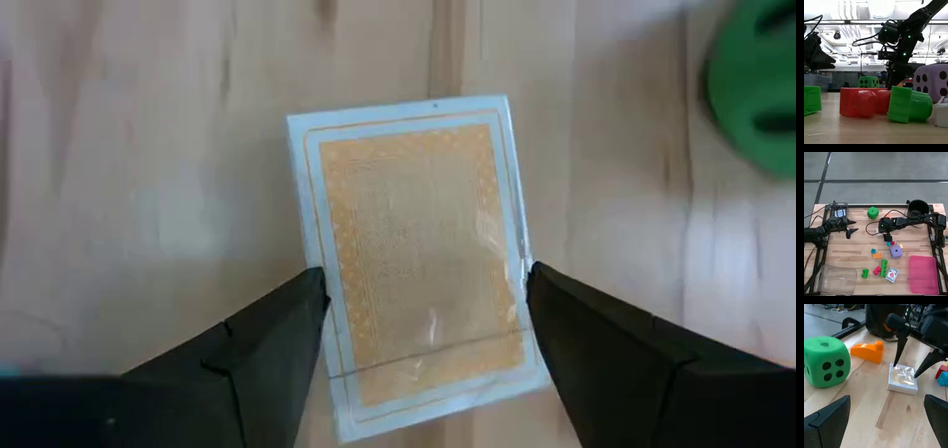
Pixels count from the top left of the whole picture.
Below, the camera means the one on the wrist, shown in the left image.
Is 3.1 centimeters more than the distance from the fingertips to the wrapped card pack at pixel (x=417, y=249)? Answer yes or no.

yes

